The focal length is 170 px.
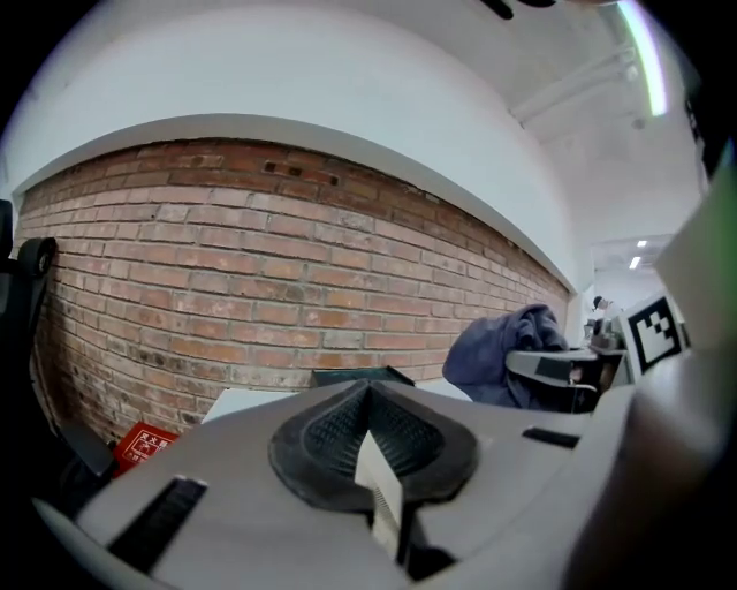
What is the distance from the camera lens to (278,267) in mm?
418

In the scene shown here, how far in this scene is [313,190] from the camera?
0.445 m

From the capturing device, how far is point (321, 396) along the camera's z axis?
0.274ft

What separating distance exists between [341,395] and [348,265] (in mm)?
424

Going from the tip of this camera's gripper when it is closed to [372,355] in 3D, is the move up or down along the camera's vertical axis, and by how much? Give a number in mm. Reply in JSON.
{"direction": "down", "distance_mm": 131}

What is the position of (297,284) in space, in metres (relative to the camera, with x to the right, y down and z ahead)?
(-0.184, -0.029, 0.436)

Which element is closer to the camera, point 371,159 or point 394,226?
point 371,159

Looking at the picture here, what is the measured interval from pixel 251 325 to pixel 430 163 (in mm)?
671

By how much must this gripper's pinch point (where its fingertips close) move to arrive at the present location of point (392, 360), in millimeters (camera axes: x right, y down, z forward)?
(69, 157, 427)

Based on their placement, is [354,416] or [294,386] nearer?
[354,416]

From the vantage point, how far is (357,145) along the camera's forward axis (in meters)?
0.376

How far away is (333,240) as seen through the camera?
469mm

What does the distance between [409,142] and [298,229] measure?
0.406 m

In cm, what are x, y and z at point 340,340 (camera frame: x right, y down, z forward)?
(-7.8, 12.9, 47.7)

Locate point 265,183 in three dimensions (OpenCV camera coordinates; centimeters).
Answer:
(-28.6, -31.1, 39.5)

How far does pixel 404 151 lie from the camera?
0.394 meters

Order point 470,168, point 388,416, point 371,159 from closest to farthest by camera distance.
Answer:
point 388,416, point 371,159, point 470,168

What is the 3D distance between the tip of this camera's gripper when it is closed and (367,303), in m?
0.398

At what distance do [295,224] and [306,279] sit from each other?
0.155 m

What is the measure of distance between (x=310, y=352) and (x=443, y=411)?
0.439 meters

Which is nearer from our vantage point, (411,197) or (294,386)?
(294,386)

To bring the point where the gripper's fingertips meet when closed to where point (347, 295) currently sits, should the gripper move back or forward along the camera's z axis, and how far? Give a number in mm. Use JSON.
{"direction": "forward", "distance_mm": 374}

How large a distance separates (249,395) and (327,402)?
455 mm

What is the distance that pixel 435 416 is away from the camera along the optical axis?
0.063 meters

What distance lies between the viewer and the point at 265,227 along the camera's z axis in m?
0.403

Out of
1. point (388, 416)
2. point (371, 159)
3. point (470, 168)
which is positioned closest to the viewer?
point (388, 416)

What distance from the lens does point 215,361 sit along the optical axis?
0.355 m
